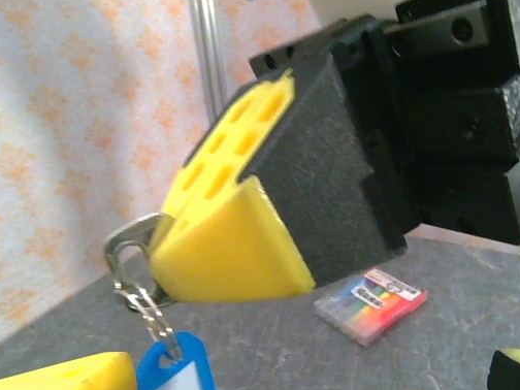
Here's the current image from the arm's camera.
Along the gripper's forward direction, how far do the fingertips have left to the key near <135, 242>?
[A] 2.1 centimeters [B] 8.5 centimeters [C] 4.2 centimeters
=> A
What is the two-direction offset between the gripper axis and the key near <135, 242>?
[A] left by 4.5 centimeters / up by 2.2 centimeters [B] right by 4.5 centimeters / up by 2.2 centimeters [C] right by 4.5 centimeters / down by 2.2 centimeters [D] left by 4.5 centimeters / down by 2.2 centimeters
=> A
